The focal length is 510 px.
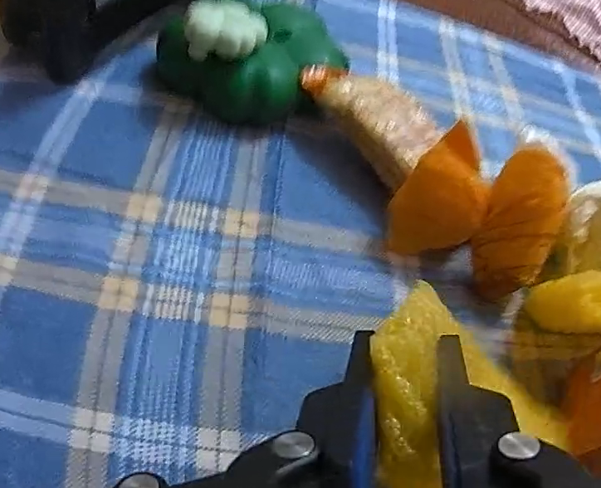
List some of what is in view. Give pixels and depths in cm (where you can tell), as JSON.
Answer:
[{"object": "blue plaid table", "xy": [46, 249], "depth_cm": 16.9}, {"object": "yellow foam net", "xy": [420, 440]}, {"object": "green toy", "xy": [251, 65], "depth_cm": 21.4}]

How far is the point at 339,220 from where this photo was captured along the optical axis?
207 millimetres

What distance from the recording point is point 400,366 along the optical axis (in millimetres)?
113

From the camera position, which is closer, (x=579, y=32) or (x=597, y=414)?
(x=597, y=414)

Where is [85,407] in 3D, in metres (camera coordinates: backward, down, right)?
(-0.140, 0.049, -0.067)

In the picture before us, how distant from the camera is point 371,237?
0.20 metres

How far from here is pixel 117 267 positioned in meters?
0.17

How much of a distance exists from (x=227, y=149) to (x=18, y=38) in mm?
131

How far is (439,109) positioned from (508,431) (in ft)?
0.75

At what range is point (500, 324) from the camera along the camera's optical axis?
0.623 feet

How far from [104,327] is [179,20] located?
145mm

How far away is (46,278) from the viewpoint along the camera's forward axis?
162 millimetres

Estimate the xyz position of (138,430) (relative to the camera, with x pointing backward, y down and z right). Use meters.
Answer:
(-0.140, 0.055, -0.050)

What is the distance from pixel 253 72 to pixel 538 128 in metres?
0.19

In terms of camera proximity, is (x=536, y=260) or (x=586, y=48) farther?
(x=586, y=48)

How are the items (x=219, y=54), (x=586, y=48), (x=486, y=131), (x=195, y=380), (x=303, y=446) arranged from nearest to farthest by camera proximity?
(x=303, y=446), (x=195, y=380), (x=219, y=54), (x=486, y=131), (x=586, y=48)

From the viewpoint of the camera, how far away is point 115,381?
0.15 metres

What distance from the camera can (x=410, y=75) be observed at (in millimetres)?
292
